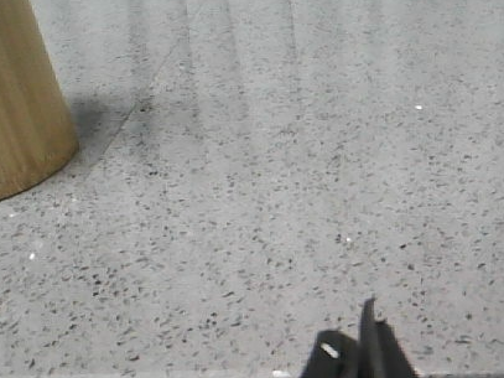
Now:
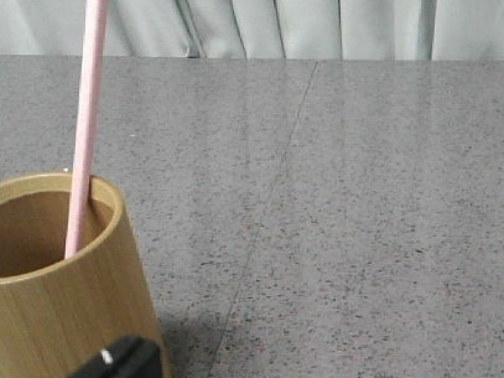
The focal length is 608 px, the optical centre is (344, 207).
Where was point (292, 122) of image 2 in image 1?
out of view
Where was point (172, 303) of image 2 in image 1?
[80, 85]
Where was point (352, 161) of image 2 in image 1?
out of view
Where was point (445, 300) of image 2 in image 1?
[396, 60]
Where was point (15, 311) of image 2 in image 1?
out of view
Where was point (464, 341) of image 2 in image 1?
[419, 84]
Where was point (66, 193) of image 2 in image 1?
out of view
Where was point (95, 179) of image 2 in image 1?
out of view
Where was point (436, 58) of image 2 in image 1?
out of view
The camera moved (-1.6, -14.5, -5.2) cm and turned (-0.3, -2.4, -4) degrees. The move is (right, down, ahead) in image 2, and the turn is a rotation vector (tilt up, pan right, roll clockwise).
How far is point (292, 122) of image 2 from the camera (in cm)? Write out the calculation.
Same point in image 1: out of view, so can't triangulate
Depth ≈ 61.4 cm
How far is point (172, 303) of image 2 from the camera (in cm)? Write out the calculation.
Same point in image 1: (80, 85)
Lens distortion: small
Without the rotation = (80, 85) rotated by (0.3, 2.4, 4) degrees = (118, 67)
Shift in y = 67 - 303 = -236 px
Pixels from centre = 67 - 207 = -140 px
Depth = (focal length × move down - pixels from centre × move ahead) / shift = (608 × (-14.5) - (-140) × (-5.2)) / (-236) = (-8816 - 728) / (-236) = -9544 / (-236) = 40.4 cm
